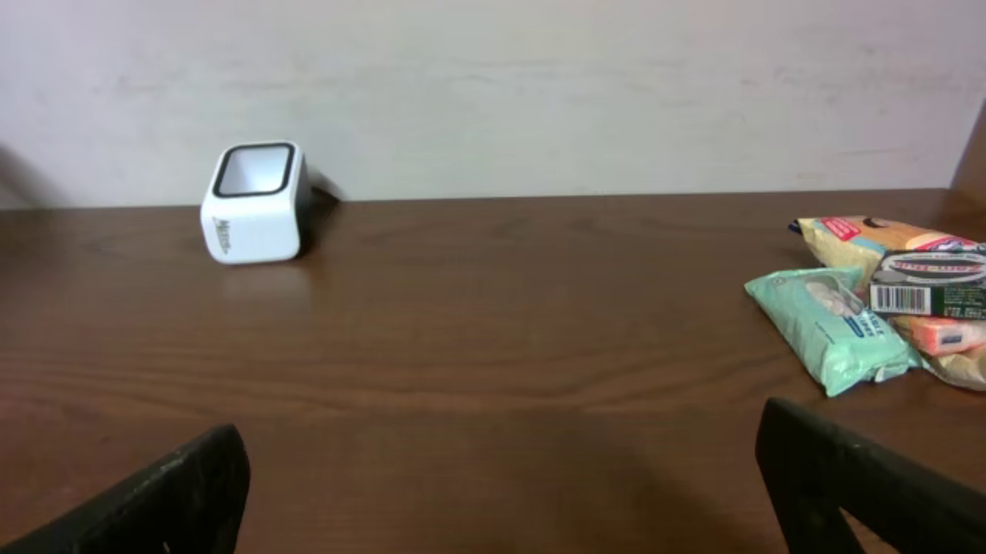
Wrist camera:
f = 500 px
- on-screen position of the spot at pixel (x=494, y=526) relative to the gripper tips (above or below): below
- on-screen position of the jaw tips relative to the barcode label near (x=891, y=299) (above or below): below
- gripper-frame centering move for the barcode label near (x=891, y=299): right 26.5 centimeters / down 7.9 centimeters
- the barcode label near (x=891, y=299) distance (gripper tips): 35.4 centimeters
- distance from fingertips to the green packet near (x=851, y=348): 32.6 centimeters
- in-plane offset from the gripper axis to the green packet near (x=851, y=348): right 23.3 centimeters / down 10.5 centimeters
